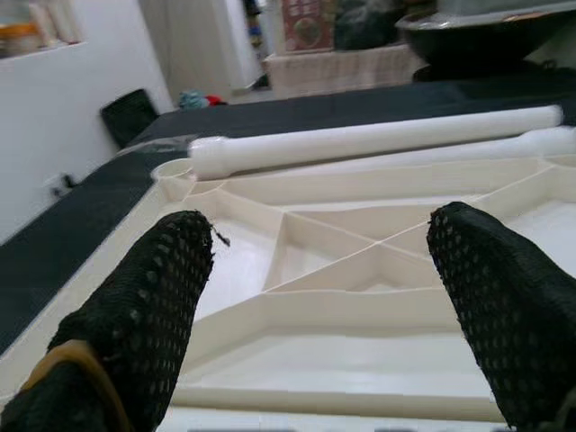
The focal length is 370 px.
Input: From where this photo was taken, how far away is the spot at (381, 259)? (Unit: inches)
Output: About 10.2 in.
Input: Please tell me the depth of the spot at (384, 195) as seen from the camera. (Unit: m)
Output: Around 0.331 m.
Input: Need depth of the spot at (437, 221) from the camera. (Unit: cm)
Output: About 9.5 cm.
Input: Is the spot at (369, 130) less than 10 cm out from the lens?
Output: no
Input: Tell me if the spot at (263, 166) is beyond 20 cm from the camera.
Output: yes
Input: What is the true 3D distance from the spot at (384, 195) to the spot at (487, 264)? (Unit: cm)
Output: About 26.4 cm, straight-line.
